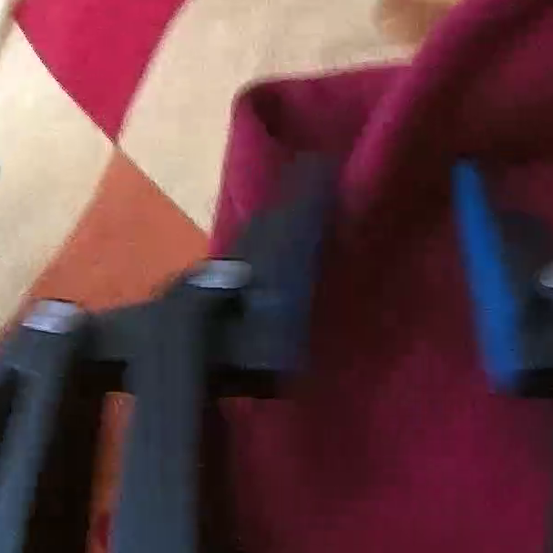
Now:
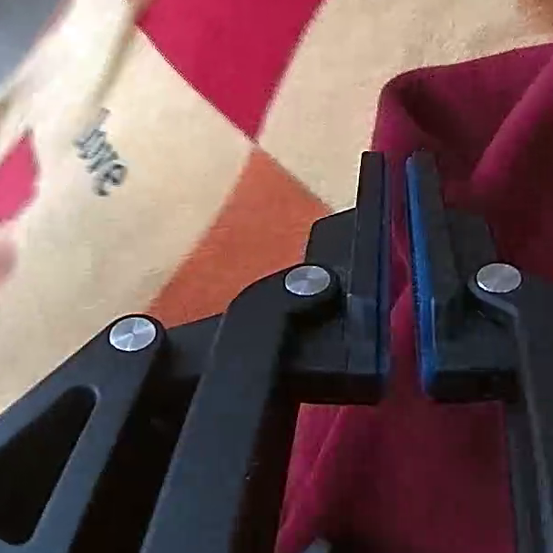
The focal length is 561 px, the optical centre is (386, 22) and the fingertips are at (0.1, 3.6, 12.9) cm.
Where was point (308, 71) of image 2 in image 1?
[168, 74]
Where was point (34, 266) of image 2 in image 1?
out of view
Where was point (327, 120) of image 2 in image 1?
[183, 126]
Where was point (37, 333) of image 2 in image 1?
out of view
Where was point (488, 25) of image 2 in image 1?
[343, 34]
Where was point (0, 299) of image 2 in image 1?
out of view
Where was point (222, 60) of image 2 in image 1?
[90, 58]
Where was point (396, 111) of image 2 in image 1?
[249, 120]
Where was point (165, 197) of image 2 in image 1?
[33, 195]
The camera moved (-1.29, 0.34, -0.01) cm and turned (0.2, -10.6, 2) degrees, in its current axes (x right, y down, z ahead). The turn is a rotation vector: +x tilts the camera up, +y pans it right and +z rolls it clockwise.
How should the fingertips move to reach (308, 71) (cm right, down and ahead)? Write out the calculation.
Same point in image 1: (168, 74)
Lens distortion: too large to triangulate
Estimated depth ≈ 19.4 cm
Right of the camera = (x - centre x) × depth / focal length = (308 - 386) × 19.4 / 561 = -2.7 cm
Down from the camera = (y - centre y) × depth / focal length = (71 - 22) × 19.4 / 561 = 1.7 cm
From the fingertips = (right, down, depth) - fingertips = (-2.7, 1.7, 19.4) - (0.1, 3.6, 12.9) = (-2.8, -1.9, 6.5) cm
Between the fingers? no
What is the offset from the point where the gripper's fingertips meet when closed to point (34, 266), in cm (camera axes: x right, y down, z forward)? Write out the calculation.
Same point in image 1: out of view, so can't triangulate
Estimated depth ≈ 19.6 cm
Right of the camera ≈ -15.7 cm
Down from the camera ≈ 10.9 cm
From the fingertips = (right, down, depth) - fingertips = (-15.7, 10.9, 19.6) - (0.1, 3.6, 12.9) = (-15.8, 7.3, 6.7) cm
Between the fingers? no
